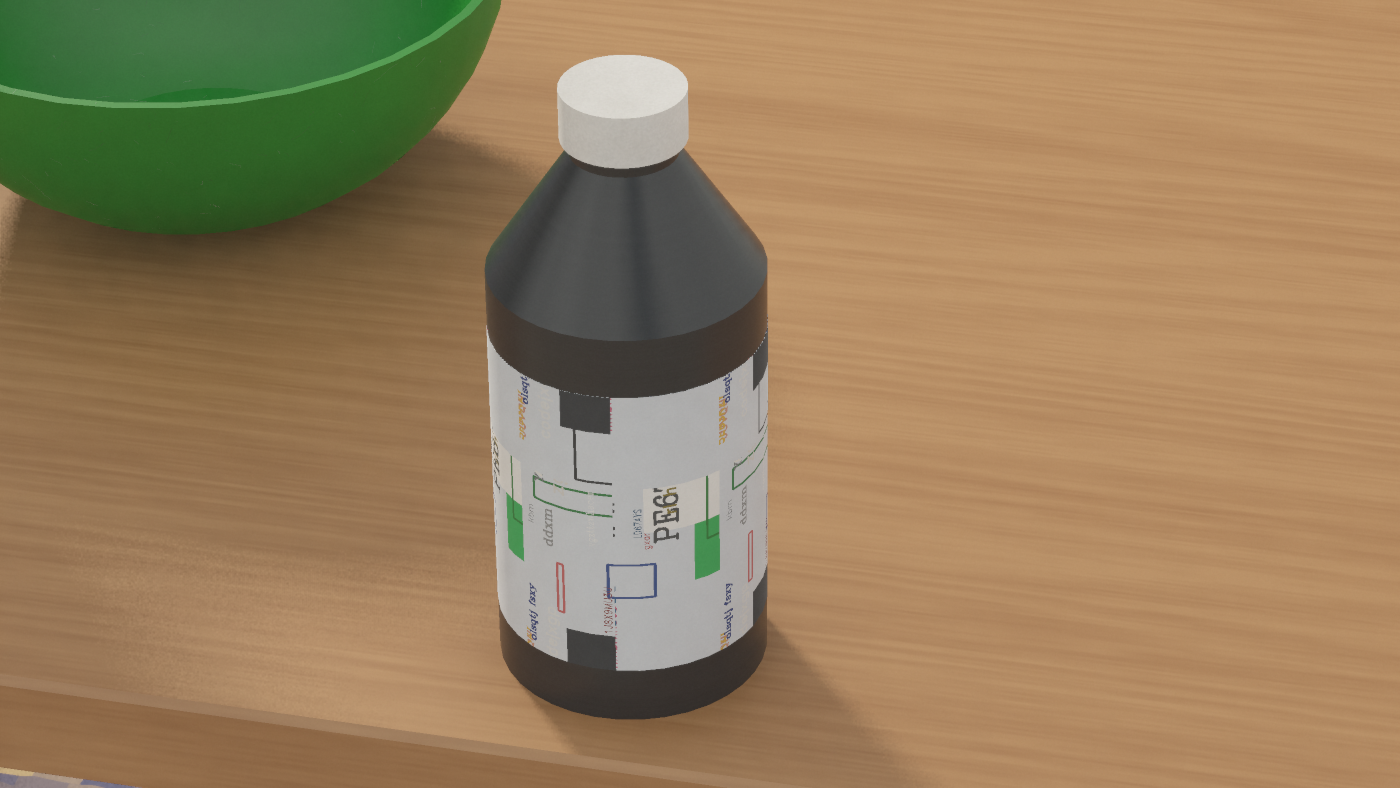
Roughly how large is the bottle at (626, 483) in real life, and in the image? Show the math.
True size ≈ 16.5 cm
Edges: (626, 55), (626, 719)
Size in pixels = 719 - 55 = 664 px
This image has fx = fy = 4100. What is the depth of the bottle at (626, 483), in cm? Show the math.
Distance from the camera = focal length × true size / size in pixels = 4100 × 16.5 / 664 = 101.9 cm
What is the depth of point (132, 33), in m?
1.26
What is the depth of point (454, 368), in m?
1.13
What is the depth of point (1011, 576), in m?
1.05
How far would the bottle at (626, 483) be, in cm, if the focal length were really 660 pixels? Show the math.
Distance from the camera = focal length × true size / size in pixels = 660 × 16.5 / 664 = 16.4 cm
